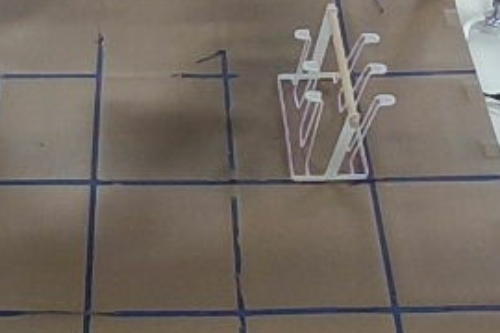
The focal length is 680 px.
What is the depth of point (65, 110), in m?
1.259
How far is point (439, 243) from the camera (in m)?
1.113
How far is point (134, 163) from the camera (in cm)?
119.8
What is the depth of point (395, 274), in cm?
108.7
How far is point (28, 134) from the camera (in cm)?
123.2
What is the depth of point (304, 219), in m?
1.144
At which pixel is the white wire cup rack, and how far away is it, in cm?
(323, 145), 120.2 cm
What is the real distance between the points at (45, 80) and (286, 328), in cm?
64.4
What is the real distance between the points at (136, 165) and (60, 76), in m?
0.252
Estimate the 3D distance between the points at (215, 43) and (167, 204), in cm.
38.0
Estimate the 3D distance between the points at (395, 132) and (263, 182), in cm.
26.4
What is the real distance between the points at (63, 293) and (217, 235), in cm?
26.7
